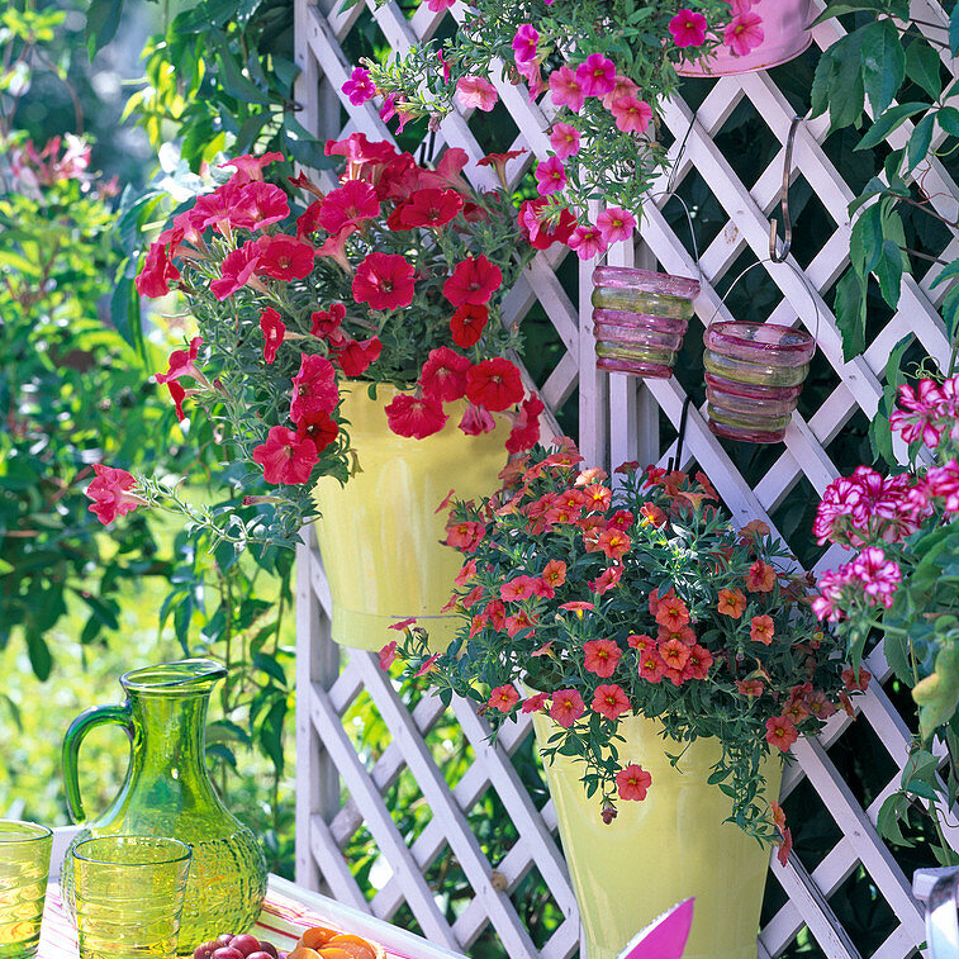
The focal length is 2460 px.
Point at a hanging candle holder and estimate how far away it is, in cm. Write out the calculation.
Pixel: (754, 378)
Endpoints: (741, 440), (765, 324)
Size in the image = √((765 - 741)² + (440 - 324)²) = 118 px
Physical size ≈ 8.4 cm
Depth = focal length × physical size / size in the image = 2460 × 8.4 / 118 = 175.1 cm
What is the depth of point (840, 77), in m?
1.67
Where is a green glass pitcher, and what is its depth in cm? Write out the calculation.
Pixel: (172, 797)
Endpoints: (131, 672), (223, 931)
Size in the image = √((223 - 131)² + (931 - 672)²) = 275 px
Physical size ≈ 20.9 cm
Depth = focal length × physical size / size in the image = 2460 × 20.9 / 275 = 187.0 cm
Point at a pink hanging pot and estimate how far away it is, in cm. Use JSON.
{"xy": [769, 17], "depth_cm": 170.8}
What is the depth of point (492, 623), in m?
1.77
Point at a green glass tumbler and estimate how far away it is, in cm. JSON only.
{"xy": [128, 910], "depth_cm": 175.8}
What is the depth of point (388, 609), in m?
1.97
